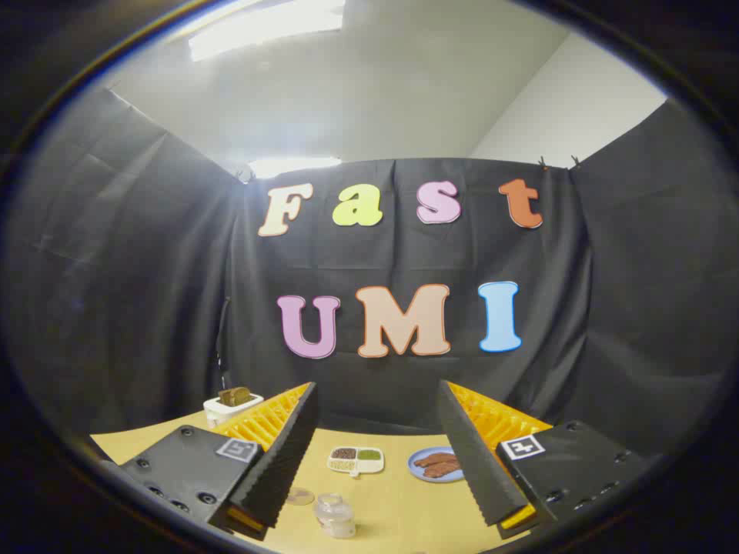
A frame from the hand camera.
Between the white divided dish @ (355, 460) and the surface at (539, 191), the one closer to the camera is the white divided dish @ (355, 460).
In this image, the depth of the surface at (409, 441) is roughly 0.613 meters.
Checking the surface at (243, 191) against the surface at (463, 315), the one with less depth is the surface at (463, 315).
The distance of the surface at (378, 447) from the white divided dish @ (355, 460) is about 0.113 meters.
For the surface at (351, 380) versus the surface at (378, 447), closer to the camera is the surface at (378, 447).
In this image, the depth of the surface at (369, 271) is roughly 0.978 meters.
As the crow flies, the surface at (351, 380) to the surface at (463, 315) is 0.511 meters.
